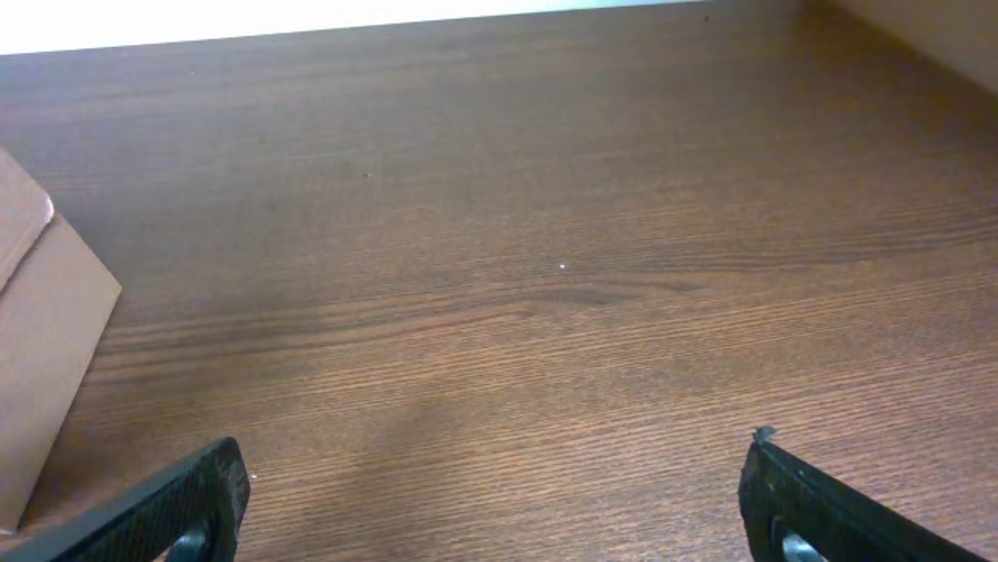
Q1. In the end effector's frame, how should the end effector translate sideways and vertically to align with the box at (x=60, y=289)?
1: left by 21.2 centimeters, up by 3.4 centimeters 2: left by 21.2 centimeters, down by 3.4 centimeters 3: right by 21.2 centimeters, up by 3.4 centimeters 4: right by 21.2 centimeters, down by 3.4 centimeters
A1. 2: left by 21.2 centimeters, down by 3.4 centimeters

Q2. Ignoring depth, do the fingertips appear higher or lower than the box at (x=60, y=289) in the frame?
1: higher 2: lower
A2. 2: lower

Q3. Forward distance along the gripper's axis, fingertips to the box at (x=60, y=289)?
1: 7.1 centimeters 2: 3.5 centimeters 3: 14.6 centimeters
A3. 3: 14.6 centimeters

